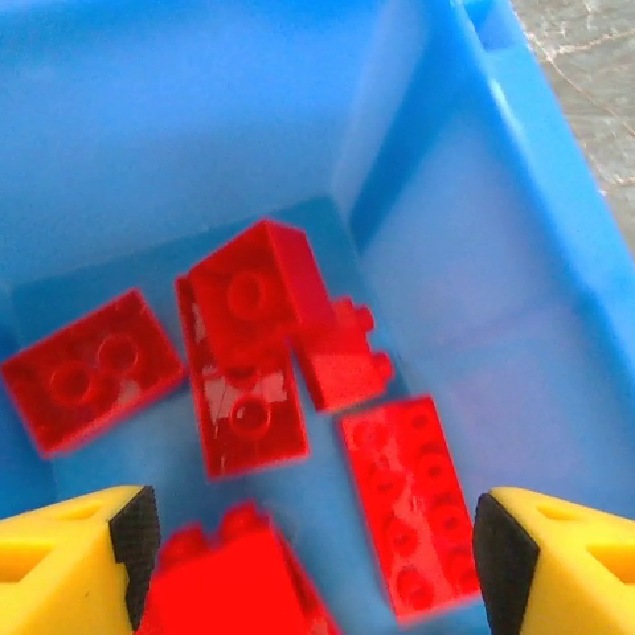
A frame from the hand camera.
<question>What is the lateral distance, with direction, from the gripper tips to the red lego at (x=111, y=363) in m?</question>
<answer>left: 0.065</answer>
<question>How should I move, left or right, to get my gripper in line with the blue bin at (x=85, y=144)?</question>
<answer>left</answer>
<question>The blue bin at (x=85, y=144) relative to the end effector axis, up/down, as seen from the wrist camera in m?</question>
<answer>up: 0.055</answer>
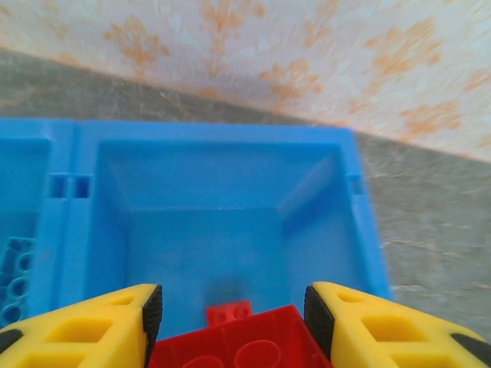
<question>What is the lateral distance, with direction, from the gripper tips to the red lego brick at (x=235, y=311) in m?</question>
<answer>right: 0.002</answer>
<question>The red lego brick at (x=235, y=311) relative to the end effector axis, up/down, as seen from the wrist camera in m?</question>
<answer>down: 0.111</answer>
